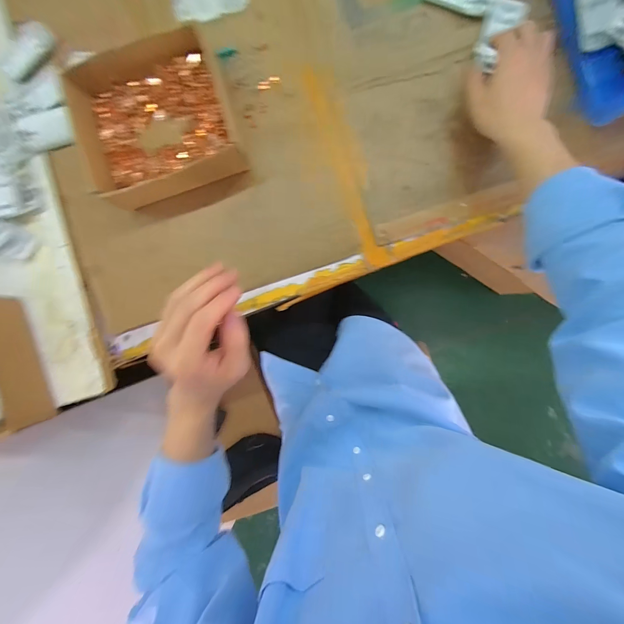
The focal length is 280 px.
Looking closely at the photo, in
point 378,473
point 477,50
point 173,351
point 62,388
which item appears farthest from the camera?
point 62,388

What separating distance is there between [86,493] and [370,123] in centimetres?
71.9

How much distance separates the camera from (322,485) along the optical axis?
0.38m

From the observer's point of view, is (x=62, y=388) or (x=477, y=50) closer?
(x=477, y=50)

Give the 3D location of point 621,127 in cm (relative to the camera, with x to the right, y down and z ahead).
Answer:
(41.5, -24.7, 37.6)

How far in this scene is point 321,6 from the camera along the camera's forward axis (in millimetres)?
403

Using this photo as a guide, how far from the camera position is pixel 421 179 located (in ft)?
1.34

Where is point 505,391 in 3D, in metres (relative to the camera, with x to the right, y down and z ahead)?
(0.668, 0.272, 0.968)

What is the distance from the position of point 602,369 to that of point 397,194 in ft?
1.01

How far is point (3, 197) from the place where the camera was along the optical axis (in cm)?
42.5

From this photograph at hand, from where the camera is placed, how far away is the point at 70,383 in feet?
1.46

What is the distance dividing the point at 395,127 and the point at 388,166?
53 millimetres

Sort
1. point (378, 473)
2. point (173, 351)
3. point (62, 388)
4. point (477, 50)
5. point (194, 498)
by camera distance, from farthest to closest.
1. point (62, 388)
2. point (477, 50)
3. point (378, 473)
4. point (194, 498)
5. point (173, 351)

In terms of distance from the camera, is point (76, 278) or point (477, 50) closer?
point (477, 50)

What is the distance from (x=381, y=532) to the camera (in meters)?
0.26

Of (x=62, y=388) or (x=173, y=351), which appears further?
(x=62, y=388)

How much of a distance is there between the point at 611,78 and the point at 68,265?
793 mm

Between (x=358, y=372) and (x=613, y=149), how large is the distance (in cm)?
47.1

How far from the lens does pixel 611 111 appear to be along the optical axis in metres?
0.36

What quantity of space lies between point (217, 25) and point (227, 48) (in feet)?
0.14

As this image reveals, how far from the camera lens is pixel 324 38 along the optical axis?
405 mm

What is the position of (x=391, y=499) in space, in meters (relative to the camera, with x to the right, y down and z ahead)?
(0.082, 0.196, 0.293)

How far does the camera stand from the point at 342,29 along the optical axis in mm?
400
